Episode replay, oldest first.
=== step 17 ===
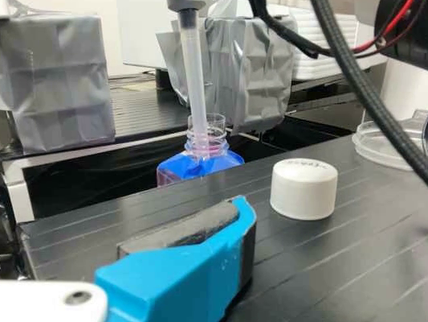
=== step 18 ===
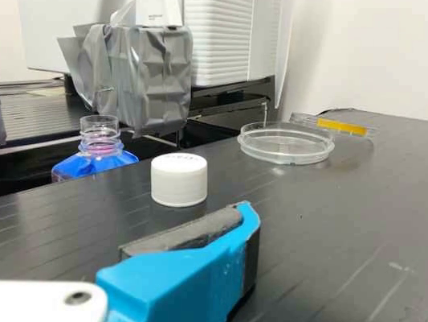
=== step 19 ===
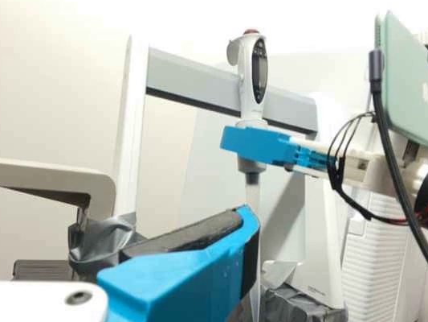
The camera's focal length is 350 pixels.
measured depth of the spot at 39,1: 31 inches
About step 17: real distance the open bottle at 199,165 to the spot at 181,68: 10 inches
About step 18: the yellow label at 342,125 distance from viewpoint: 17 inches
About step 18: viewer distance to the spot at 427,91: 24 inches
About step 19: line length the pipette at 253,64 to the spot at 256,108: 2 inches
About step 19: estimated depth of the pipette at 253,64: 17 inches
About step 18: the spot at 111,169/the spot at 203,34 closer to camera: The spot at 111,169
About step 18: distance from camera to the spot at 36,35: 24 inches
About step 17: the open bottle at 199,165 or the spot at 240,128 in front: The open bottle at 199,165
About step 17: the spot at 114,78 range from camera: 32 inches
